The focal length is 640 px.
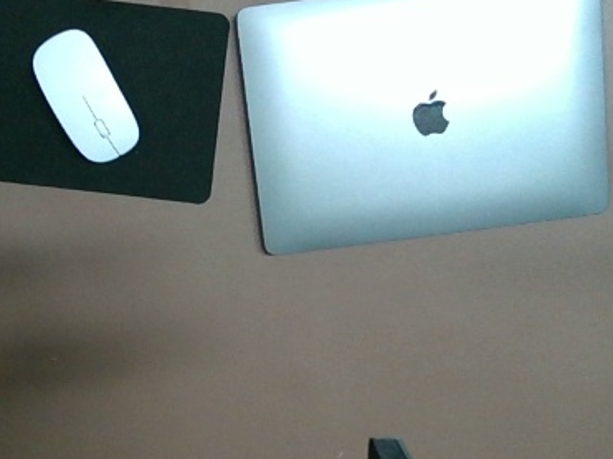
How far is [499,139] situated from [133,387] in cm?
39.0

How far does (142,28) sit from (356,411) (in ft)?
1.28

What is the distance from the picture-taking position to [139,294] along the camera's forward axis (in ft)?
1.83

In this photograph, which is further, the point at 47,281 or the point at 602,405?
the point at 602,405

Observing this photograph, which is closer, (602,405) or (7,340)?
(7,340)

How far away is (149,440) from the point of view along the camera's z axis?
58.1 centimetres

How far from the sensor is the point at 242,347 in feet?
1.90

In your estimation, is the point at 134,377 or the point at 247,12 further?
the point at 134,377

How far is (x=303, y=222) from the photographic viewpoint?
1.837 ft

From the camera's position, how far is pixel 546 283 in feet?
1.98

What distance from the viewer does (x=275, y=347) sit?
1.908 feet

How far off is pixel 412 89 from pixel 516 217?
145 millimetres

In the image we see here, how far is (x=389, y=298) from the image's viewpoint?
588 mm

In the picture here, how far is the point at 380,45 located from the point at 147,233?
255 mm

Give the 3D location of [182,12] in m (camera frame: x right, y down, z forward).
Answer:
(-0.104, -0.182, 0.521)

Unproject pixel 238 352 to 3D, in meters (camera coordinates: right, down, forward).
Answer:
(-0.062, 0.111, 0.578)

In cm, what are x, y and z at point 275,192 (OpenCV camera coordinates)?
(-2.8, -3.2, 55.2)

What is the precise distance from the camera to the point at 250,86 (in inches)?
20.99

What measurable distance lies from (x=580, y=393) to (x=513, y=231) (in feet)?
0.55

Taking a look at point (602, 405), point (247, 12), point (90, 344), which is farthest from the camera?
point (602, 405)

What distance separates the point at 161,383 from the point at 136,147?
8.45 inches

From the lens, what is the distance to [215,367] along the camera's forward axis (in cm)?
57.8

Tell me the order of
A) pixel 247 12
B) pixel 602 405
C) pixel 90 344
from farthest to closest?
pixel 602 405, pixel 90 344, pixel 247 12
